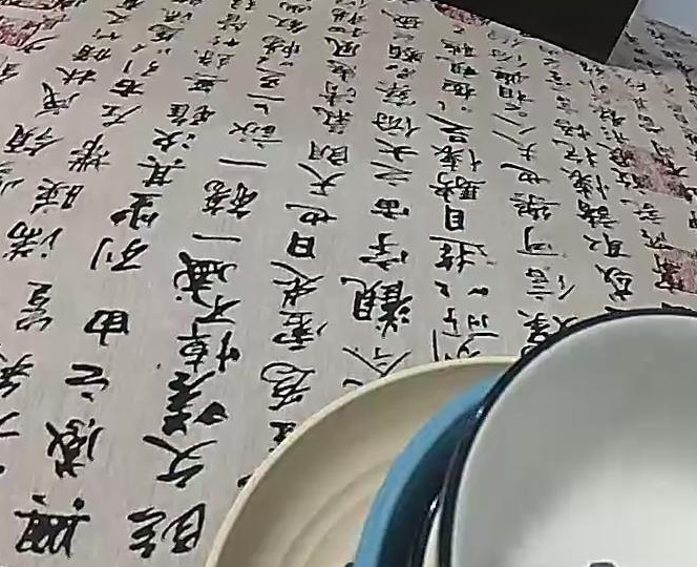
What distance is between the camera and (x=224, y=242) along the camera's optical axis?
318 millimetres

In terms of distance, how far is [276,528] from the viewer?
0.195m

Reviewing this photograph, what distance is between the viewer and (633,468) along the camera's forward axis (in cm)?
16.0

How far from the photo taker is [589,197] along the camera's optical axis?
16.38 inches

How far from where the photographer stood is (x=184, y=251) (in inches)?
12.14

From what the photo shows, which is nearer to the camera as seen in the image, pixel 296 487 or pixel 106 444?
pixel 296 487

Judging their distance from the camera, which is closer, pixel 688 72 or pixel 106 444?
pixel 106 444

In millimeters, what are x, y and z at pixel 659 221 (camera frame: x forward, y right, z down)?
(417, 173, -38)

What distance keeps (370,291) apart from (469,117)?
0.573 ft

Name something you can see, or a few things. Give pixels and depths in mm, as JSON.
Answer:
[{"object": "calligraphy tablecloth", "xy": [67, 215], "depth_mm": 308}, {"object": "cream plate", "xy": [288, 499], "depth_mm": 200}, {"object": "blue bowl", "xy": [387, 562], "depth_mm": 121}]

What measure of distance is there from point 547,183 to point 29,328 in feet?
0.902

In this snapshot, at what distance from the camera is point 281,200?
34.5 cm

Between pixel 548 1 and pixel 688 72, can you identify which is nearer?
pixel 548 1

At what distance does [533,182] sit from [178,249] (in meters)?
0.200

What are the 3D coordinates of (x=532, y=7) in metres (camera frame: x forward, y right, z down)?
(0.559, 0.131, -0.212)

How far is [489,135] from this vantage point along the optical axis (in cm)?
43.6

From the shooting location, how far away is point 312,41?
46.9 cm

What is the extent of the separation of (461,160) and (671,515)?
27.5cm
